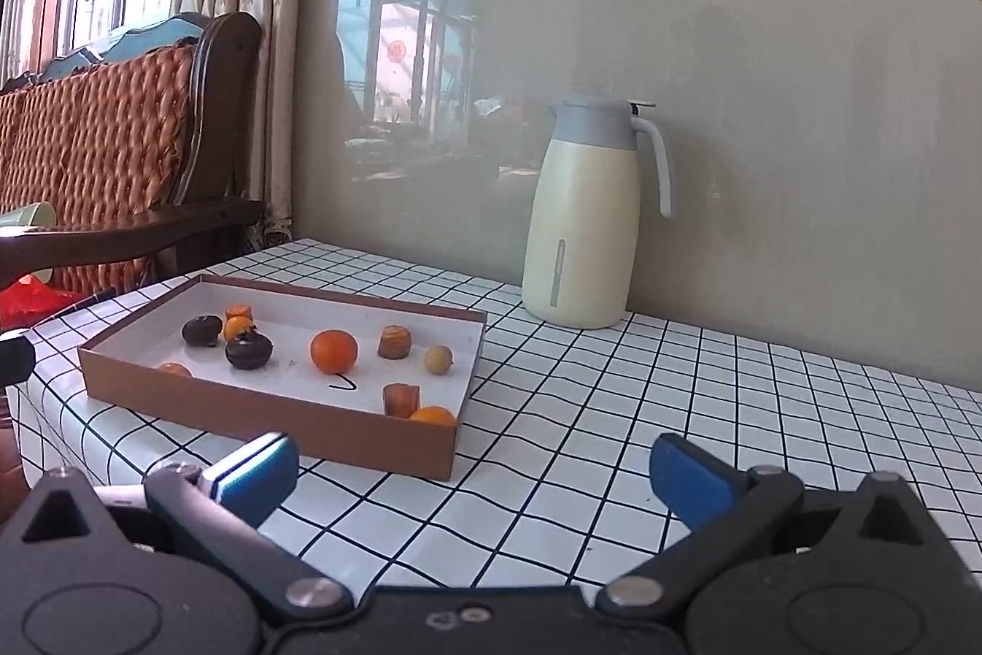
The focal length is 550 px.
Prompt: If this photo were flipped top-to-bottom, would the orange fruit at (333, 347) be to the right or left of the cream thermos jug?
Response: Left

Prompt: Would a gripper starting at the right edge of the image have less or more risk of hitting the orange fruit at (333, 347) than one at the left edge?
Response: Less

